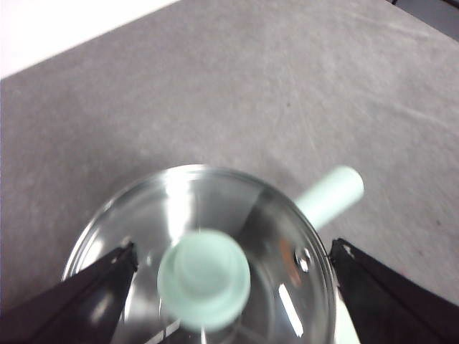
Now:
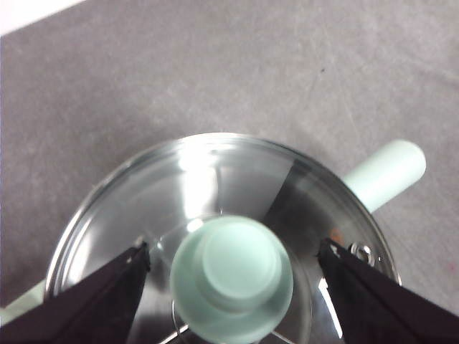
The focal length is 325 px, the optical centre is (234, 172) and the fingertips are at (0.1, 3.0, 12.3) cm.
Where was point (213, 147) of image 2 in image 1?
[192, 178]
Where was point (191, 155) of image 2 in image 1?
[174, 185]
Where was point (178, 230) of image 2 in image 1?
[163, 245]
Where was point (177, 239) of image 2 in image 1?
[163, 252]
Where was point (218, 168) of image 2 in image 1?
[197, 195]
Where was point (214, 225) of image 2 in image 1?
[191, 237]
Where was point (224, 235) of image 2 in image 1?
[198, 244]
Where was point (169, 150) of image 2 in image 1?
[156, 181]
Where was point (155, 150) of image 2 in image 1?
[142, 181]
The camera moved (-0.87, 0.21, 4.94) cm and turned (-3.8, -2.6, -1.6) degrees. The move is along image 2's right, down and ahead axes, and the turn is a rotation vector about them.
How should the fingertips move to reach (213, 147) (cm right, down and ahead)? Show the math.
Match in image 1: (192, 178)
Lens distortion: small
Without the rotation = (192, 178) rotated by (3.8, 2.6, 1.6) degrees = (207, 155)
Parallax in y = 155 − 147 = 8 px, too small to triangulate
Depth ≈ 17.8 cm
Right of the camera = (x − centre x) × depth ÷ focal length = (213 − 234) × 17.8 ÷ 325 = -1.2 cm
Down from the camera = (y − centre y) × depth ÷ focal length = (147 − 172) × 17.8 ÷ 325 = -1.4 cm
From the fingertips = (right, down, depth) − fingertips = (-1.2, -1.4, 17.8) − (0.1, 3.0, 12.3) = (-1.3, -4.4, 5.5) cm
Between the fingers? no
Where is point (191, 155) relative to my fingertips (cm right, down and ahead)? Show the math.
Match in image 1: (174, 185)
Lens distortion: small
Without the rotation = (174, 185) rotated by (3.8, 2.6, 1.6) degrees = (189, 162)
Parallax in y = 162 − 155 = 7 px, too small to triangulate
Depth ≈ 17.5 cm
Right of the camera = (x − centre x) × depth ÷ focal length = (191 − 234) × 17.5 ÷ 325 = -2.3 cm
Down from the camera = (y − centre y) × depth ÷ focal length = (155 − 172) × 17.5 ÷ 325 = -0.9 cm
From the fingertips = (right, down, depth) − fingertips = (-2.3, -0.9, 17.5) − (0.1, 3.0, 12.3) = (-2.4, -3.9, 5.2) cm
Between the fingers? no
